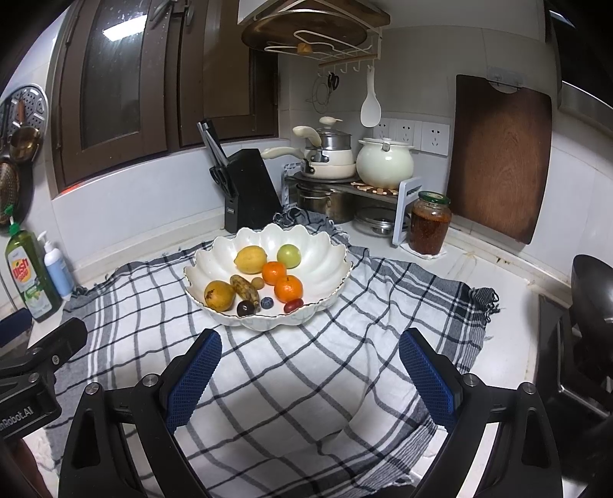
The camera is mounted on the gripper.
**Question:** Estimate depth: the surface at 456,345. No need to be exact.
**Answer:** 0.30 metres

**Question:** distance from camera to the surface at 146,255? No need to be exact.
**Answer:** 0.54 metres

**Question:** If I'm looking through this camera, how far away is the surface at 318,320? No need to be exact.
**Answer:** 0.36 metres

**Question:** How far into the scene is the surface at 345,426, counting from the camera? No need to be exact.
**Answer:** 0.21 metres

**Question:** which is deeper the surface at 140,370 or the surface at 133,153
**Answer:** The surface at 133,153

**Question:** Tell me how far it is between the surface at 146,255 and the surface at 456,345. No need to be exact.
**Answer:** 0.74 metres

